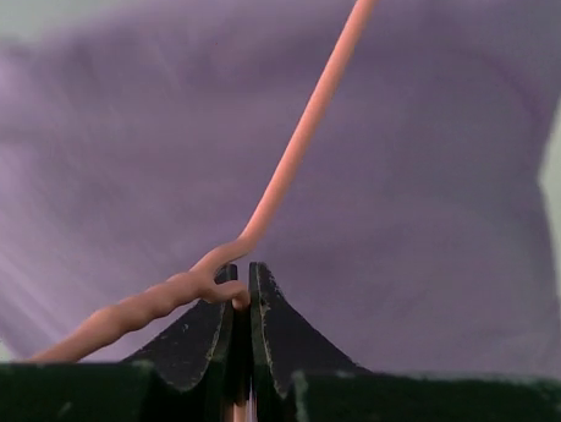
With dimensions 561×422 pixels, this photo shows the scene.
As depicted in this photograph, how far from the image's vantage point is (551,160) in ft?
1.604

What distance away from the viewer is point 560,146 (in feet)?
1.601

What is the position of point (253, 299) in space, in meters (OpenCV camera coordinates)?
(-0.006, 0.020, 0.110)

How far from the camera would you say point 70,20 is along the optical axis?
0.606 metres

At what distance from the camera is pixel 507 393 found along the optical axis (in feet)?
0.110

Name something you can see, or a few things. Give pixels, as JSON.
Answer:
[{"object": "hanger", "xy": [323, 92]}]

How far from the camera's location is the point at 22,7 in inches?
22.52

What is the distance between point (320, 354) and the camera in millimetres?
81

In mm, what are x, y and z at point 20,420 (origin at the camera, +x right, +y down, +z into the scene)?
(-17, 14, 30)

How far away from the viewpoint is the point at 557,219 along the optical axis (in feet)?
1.533

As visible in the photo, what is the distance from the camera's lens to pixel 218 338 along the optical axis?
87 mm
